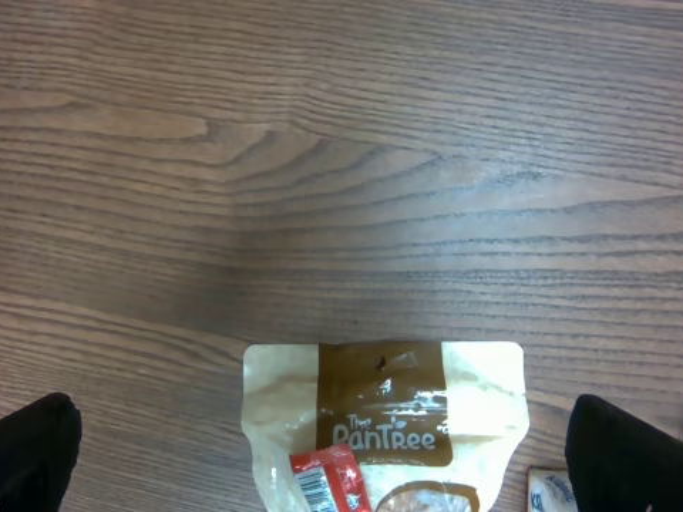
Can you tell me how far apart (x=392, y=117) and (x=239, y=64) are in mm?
92

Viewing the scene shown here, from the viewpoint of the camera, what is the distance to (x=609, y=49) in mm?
248

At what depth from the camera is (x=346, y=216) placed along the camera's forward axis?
0.858ft

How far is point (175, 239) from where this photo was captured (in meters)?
0.268

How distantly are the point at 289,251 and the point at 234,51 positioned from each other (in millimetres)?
118

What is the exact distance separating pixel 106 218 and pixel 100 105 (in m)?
0.067

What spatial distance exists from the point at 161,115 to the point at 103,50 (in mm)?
53

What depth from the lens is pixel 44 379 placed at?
0.278 metres

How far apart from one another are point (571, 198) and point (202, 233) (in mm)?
206

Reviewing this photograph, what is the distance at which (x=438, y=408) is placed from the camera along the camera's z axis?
0.815 ft

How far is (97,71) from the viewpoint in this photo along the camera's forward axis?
26.5 centimetres

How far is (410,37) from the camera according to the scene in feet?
0.834

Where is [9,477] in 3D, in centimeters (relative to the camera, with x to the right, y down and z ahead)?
(-5.5, 3.6, 7.2)

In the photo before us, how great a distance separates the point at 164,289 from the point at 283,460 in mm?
119

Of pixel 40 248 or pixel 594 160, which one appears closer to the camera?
pixel 594 160

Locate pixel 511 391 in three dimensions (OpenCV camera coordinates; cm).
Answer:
(9.3, 7.5, 25.7)

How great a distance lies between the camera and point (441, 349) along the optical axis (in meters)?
0.261

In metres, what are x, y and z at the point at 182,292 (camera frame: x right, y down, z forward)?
(-0.094, 0.022, 0.270)

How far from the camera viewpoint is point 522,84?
252 millimetres
